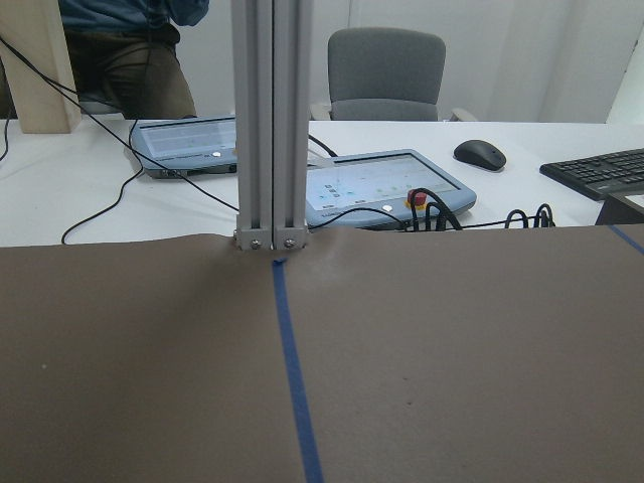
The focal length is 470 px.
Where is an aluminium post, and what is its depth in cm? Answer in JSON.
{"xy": [270, 121], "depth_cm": 40.6}
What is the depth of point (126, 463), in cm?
26.9
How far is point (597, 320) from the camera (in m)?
0.401
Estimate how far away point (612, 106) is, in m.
1.797
